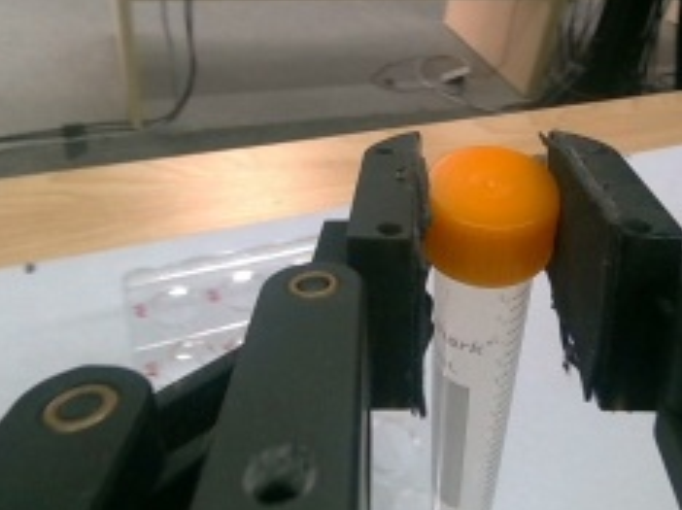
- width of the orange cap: 18 mm
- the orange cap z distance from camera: 93 mm
